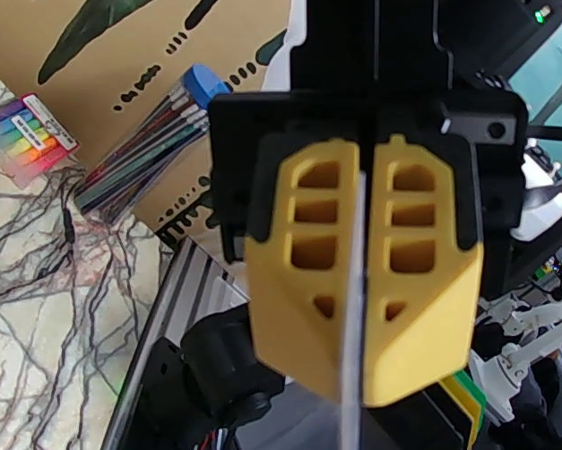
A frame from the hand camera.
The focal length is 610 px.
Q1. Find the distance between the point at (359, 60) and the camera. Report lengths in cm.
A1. 17.8 cm.

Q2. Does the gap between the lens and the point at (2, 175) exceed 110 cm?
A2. No.

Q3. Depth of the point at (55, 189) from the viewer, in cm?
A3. 63.1 cm.

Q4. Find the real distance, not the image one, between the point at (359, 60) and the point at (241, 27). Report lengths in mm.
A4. 546 mm.

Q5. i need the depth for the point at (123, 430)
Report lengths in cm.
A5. 49.2 cm.

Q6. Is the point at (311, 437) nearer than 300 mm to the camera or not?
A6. No.

